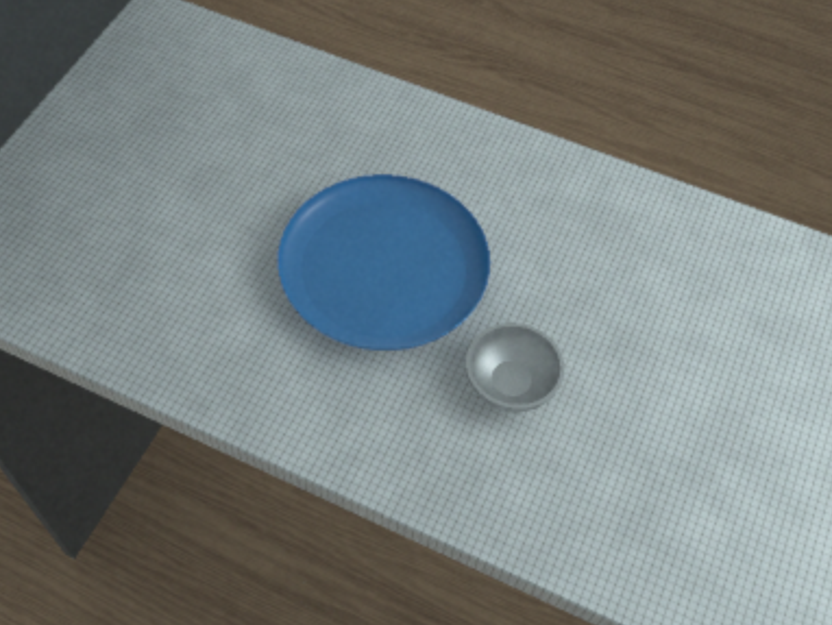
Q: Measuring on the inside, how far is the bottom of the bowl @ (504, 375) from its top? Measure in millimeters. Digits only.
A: 29
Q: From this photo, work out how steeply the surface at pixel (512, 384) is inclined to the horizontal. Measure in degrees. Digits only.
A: 2
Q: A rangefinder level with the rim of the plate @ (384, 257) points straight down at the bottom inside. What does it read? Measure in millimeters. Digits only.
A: 19
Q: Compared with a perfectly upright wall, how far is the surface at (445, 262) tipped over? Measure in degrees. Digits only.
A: 90
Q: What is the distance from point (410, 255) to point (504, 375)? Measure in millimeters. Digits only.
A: 177
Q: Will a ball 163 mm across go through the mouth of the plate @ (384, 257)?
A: Yep
